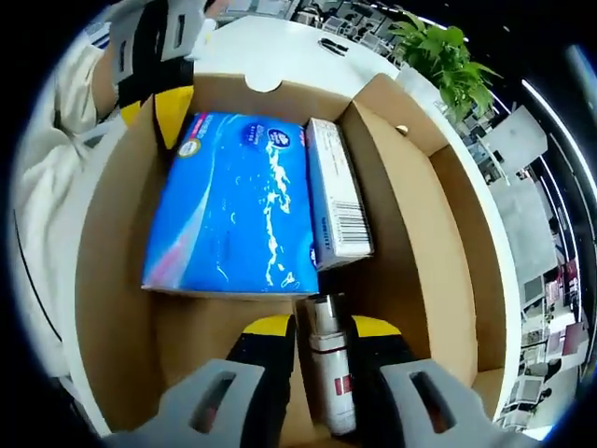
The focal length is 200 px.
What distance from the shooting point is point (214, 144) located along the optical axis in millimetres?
111

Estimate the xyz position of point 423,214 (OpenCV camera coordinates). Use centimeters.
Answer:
(7.5, -0.9, 12.1)

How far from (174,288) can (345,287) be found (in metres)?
0.112

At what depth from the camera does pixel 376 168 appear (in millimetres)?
119

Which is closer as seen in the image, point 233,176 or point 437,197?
point 233,176

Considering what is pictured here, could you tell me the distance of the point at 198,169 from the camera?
100 mm

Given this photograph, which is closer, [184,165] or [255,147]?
[184,165]

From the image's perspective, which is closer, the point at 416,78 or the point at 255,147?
the point at 255,147

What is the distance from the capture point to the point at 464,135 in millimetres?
3217

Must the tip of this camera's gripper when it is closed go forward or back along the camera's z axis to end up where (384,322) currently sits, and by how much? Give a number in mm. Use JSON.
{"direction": "back", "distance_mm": 38}

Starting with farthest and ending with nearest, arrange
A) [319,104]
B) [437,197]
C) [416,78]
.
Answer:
[416,78]
[437,197]
[319,104]

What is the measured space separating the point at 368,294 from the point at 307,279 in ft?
0.142

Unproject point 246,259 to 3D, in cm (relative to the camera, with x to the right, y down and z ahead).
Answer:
(-3.4, 1.6, 9.3)

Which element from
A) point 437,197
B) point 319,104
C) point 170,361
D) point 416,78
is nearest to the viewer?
point 170,361

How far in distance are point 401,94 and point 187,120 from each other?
19.1cm

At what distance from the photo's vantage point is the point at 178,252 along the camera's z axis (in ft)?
0.261

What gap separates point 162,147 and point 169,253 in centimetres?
9.7

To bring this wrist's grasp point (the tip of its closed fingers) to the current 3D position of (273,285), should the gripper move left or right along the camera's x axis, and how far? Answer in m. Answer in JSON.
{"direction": "left", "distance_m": 0.032}

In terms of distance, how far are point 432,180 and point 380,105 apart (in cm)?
9.9

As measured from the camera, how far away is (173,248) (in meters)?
0.079

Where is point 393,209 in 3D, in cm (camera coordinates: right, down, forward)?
(4.5, -1.0, 10.6)

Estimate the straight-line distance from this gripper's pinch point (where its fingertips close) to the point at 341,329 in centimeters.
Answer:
1.9

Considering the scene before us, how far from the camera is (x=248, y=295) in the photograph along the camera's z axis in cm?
9.6

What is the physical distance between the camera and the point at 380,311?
0.353ft

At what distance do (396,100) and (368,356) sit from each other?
20.1cm

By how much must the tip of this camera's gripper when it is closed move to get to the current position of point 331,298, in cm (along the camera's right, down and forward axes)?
(0.1, -0.5, 0.6)

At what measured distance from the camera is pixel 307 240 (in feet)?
0.374
